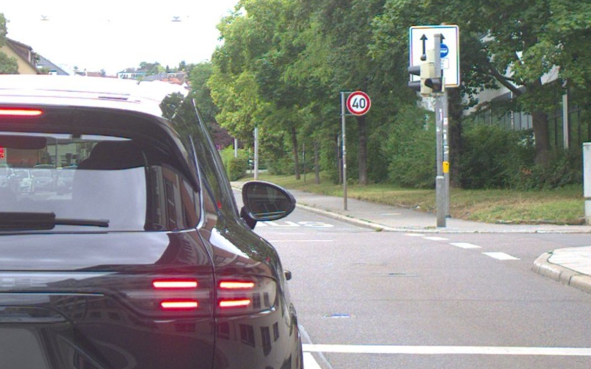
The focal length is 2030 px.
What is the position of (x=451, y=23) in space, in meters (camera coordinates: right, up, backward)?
(3.19, 3.28, -41.79)

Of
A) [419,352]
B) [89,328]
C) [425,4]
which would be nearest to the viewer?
[89,328]

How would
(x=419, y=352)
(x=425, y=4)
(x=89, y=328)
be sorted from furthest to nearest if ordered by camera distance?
(x=425, y=4) → (x=419, y=352) → (x=89, y=328)

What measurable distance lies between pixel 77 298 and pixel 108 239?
0.17 m

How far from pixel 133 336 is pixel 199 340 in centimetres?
17

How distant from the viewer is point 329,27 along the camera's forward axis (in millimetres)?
62704

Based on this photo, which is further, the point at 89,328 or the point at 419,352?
the point at 419,352

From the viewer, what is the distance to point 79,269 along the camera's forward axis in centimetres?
537

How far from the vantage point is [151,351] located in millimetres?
5356

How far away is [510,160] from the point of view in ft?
200

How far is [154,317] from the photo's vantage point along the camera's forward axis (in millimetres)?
5371

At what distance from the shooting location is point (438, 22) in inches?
1714

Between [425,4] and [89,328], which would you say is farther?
[425,4]

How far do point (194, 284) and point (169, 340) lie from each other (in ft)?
0.54

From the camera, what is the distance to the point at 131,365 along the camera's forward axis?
17.2 feet

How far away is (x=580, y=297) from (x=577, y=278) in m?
1.42

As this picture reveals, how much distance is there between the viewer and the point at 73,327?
5.23 m

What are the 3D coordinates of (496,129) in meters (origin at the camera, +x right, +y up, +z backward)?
(6.32, 1.72, -64.33)

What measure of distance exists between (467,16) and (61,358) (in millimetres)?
38800

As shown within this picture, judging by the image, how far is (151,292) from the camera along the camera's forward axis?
5.34 meters

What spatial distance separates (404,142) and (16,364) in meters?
68.0

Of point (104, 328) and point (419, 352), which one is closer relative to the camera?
point (104, 328)

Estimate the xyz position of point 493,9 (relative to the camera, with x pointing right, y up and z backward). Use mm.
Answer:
(4098, 3613, -42347)
